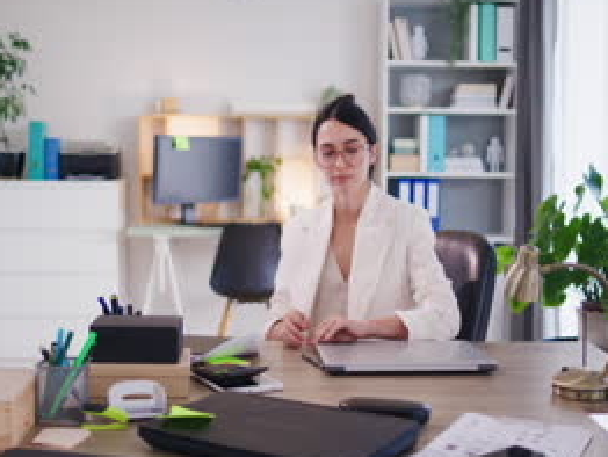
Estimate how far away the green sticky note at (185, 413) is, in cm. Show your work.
Edges: (164, 414), (215, 415)
Actual size ≈ 7.7 cm
Size in pixels = sqrt((215 - 164)^2 + (415 - 414)^2) = 51 px
Focal length ≈ 920 px
Depth = focal length * actual size / size in pixels = 920 * 7.7 / 51 = 138.9 cm
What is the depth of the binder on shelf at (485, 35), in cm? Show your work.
Edges: (487, 1), (486, 61)
Actual size ≈ 33.0 cm
Size in pixels = sqrt((487 - 486)^2 + (61 - 1)^2) = 60 px
Depth = focal length * actual size / size in pixels = 920 * 33.0 / 60 = 506.0 cm
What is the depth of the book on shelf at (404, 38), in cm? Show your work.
Edges: (399, 16), (408, 60)
Actual size ≈ 24.7 cm
Size in pixels = sqrt((408 - 399)^2 + (60 - 16)^2) = 45 px
Depth = focal length * actual size / size in pixels = 920 * 24.7 / 45 = 505.0 cm
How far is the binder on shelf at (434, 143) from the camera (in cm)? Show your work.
Edges: (433, 115), (433, 172)
Actual size ≈ 31.9 cm
Size in pixels = 172 - 115 = 57 px
Depth = focal length * actual size / size in pixels = 920 * 31.9 / 57 = 514.9 cm
